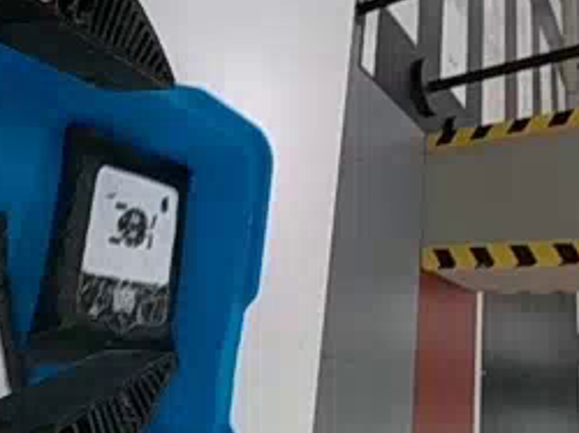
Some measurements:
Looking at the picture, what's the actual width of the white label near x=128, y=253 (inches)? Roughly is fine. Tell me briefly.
Probably around 2 in.
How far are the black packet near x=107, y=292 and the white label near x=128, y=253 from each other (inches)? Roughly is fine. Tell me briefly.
They're about 1 in apart.
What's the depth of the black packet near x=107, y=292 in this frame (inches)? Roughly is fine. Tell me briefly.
The camera is 11 in from the black packet near x=107, y=292.
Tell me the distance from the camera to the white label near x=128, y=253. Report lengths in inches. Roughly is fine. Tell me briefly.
Close to 12 in.
